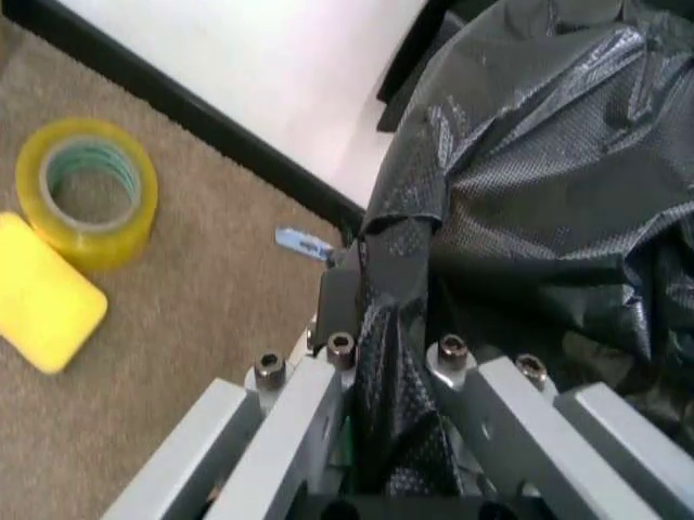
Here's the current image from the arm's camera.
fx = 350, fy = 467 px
For this image, determine the depth of the surface at <135, 285>.
[A] 39.5cm
[B] 20.3cm
[C] 10.5cm
Answer: A
What's the extra depth of the surface at <223, 150> beyond the garbage bag at <521, 194>?
[A] 16.9cm
[B] 171.2cm
[C] 79.1cm
[D] 36.5cm
Answer: D
Distance, the garbage bag at <521, 194> to the surface at <78, 87>?
[A] 113.5cm
[B] 50.6cm
[C] 33.8cm
[D] 75.8cm
Answer: B
How much farther away does the surface at <77, 89> sit than the surface at <583, 24>?
[A] 56.2cm
[B] 28.9cm
Answer: B
Measure how far the surface at <594, 56> and the surface at <223, 150> are from each other.
[A] 95.7cm
[B] 46.1cm
Answer: B
Determine the distance from the surface at <583, 24> to the surface at <135, 285>.
[A] 70.3cm
[B] 26.5cm
[C] 43.2cm
[D] 114.6cm
Answer: C
What's the difference between how far the surface at <73, 119> is and how far the surface at <594, 56> is from the camera?
[A] 37.8cm
[B] 24.6cm
Answer: B
Measure the straight-line distance from the surface at <73, 119> to the surface at <77, 89>.
[A] 0.9cm
[B] 7.3cm
[C] 3.6cm
[D] 1.8cm
Answer: B
